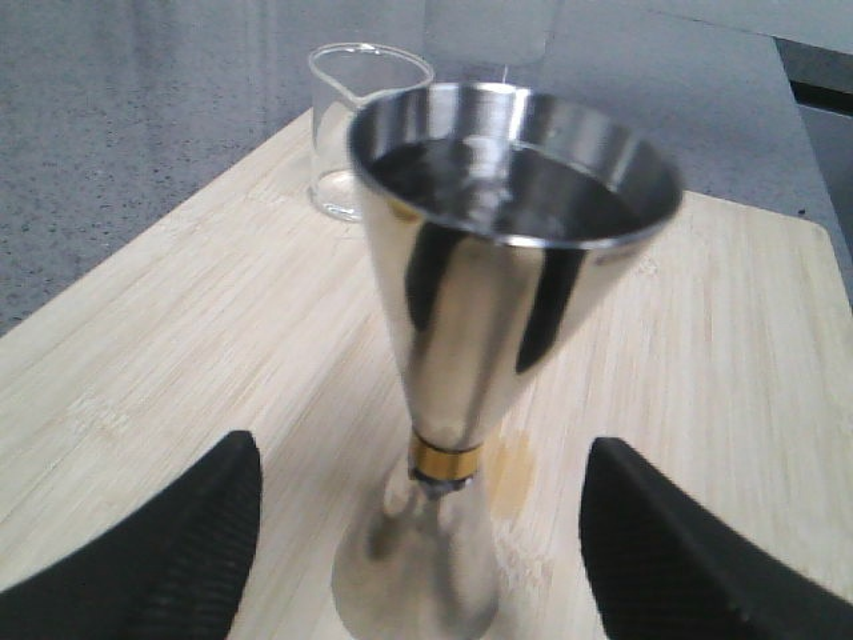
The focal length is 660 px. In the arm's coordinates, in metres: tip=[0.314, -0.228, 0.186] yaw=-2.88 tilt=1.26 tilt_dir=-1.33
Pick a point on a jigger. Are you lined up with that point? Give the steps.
Jigger: pixel (485, 347)
Where the gripper would land if lowered vertically: (425, 480)
Offset right in the image: about 0.005 m
Offset up in the image: about -0.002 m
Image right, in the arm's axes = (cos(yaw), sin(yaw)) = (cos(-2.88), sin(-2.88)) = (-0.966, -0.259)
Image up, in the arm's axes = (-sin(yaw), cos(yaw)) = (0.259, -0.966)
Move = offset right * image right + offset up * image up = 0.005 * (-0.966, -0.259) + (-0.002) * (0.259, -0.966) = (-0.005, 0.001) m
Goal = tip + move = (0.314, -0.228) + (-0.005, 0.001) = (0.309, -0.227) m
Length of the move = sqrt((-0.005)^2 + 0.001^2) = 0.005 m
Lined up (within 0.02 m)? 0.005 < 0.02, so yes
